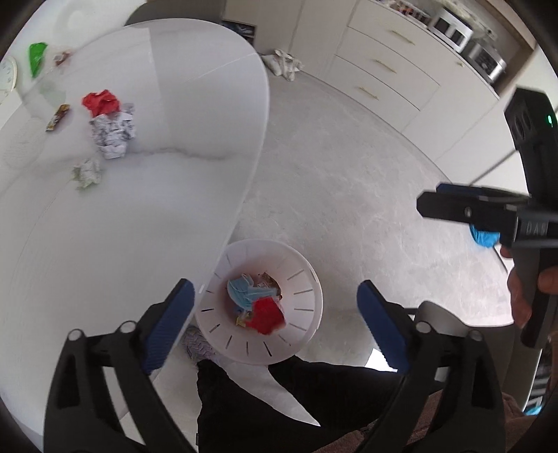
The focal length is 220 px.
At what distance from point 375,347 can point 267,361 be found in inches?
33.82

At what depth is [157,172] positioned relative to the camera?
0.201 m

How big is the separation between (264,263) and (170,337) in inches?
17.86

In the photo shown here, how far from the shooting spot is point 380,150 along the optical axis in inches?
54.54

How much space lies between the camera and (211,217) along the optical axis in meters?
0.196

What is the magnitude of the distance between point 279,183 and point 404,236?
2.753 feet

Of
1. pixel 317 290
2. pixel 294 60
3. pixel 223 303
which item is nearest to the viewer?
pixel 317 290

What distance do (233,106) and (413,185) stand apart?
5.056 ft

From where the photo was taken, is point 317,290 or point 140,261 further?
point 317,290

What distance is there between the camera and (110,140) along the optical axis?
0.558 ft

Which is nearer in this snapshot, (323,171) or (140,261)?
(140,261)

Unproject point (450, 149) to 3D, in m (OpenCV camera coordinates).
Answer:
(1.451, -0.647, 1.247)

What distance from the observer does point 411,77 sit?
1.033m

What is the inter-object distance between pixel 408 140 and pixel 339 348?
1.738 metres

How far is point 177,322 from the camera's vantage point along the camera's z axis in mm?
86

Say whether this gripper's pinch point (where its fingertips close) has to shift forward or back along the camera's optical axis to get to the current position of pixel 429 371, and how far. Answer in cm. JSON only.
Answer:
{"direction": "back", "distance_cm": 8.4}

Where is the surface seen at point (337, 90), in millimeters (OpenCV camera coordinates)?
(547, -1215, 1569)

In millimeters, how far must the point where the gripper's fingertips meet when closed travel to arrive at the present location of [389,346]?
78

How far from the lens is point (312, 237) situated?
1045mm

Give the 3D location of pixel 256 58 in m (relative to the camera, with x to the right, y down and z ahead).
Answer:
(-0.037, -0.327, 0.318)

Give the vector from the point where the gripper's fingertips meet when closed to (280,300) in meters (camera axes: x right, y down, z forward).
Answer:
(0.014, 0.164, 0.430)

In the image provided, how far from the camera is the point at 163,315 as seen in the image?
75mm

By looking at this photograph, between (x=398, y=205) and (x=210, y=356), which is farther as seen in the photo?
(x=398, y=205)

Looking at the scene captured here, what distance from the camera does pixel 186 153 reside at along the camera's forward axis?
0.215 metres

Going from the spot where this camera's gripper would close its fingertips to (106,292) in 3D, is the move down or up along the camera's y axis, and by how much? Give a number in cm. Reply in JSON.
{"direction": "down", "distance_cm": 2.7}

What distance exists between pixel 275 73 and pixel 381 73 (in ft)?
2.872

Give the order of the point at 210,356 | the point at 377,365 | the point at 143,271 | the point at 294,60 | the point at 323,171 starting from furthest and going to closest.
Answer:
1. the point at 294,60
2. the point at 323,171
3. the point at 377,365
4. the point at 210,356
5. the point at 143,271
